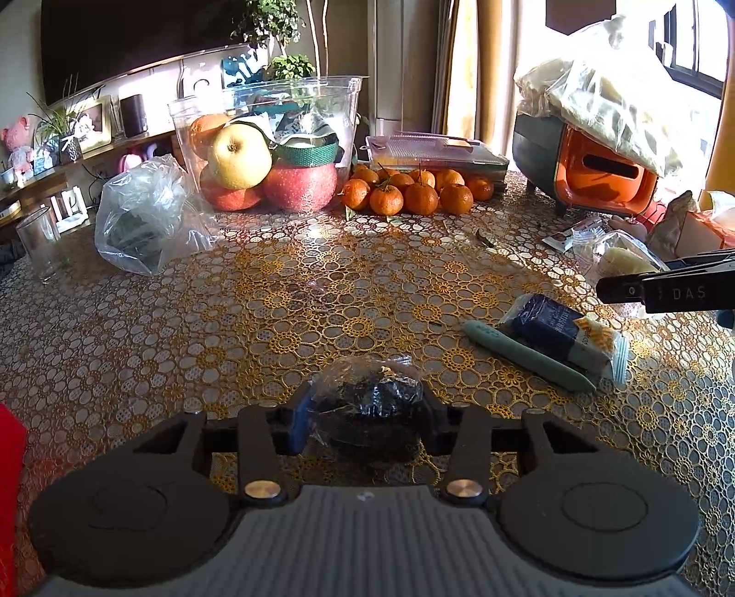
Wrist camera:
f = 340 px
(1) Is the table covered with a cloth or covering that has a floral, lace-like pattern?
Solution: Yes, the table has a covering with a floral, lace-like pattern.
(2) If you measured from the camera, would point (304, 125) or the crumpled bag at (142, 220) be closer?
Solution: the crumpled bag at (142, 220)
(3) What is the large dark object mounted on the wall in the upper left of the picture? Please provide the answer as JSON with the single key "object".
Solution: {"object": "television"}
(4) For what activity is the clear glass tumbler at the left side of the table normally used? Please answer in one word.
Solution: Drinking
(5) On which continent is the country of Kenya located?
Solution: Kenya is located on the continent of Africa.
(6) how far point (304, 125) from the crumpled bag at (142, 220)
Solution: about 190 millimetres
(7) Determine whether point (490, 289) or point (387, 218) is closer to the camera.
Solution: point (490, 289)
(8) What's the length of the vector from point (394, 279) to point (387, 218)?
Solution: about 105 millimetres
